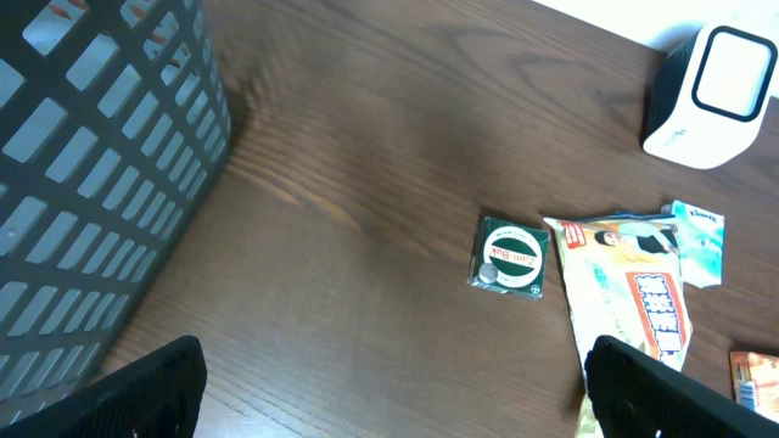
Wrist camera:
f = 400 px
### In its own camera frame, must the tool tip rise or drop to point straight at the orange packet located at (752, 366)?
down

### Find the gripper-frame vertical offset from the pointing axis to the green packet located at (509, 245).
down: 0.106 m

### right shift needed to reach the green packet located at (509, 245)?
yep

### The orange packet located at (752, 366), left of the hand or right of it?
right

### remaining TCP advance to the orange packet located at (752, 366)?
0.199 m

